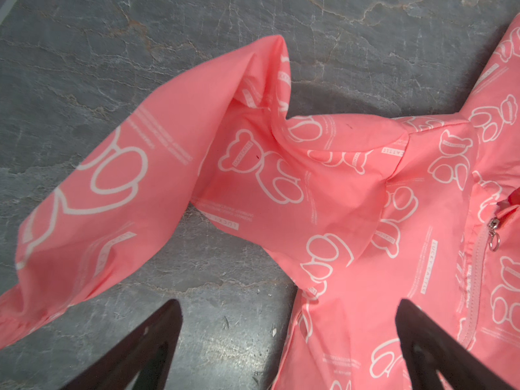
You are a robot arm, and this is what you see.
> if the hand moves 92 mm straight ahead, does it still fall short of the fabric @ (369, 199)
yep
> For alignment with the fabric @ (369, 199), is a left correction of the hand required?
nope
